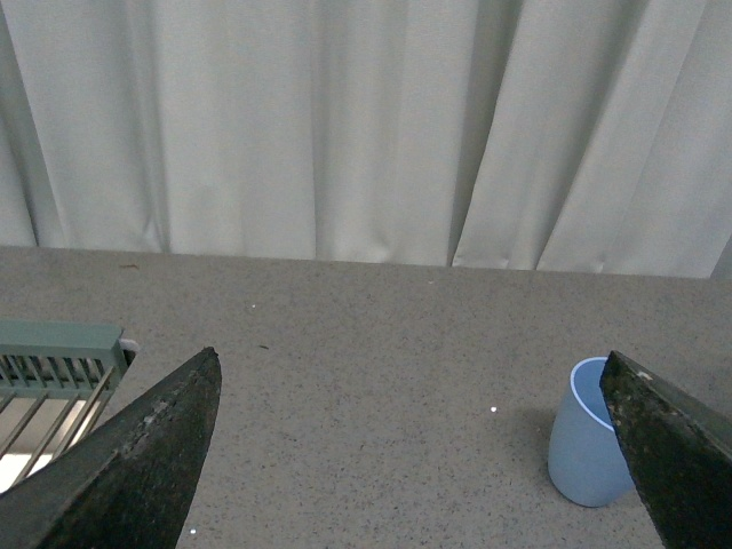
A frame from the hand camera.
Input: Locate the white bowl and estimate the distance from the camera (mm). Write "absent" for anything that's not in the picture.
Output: absent
Input: Point to a pale green slatted rack, then give the depth in mm. Write "absent" for anything that's not in the picture.
Output: (52, 378), 506 mm
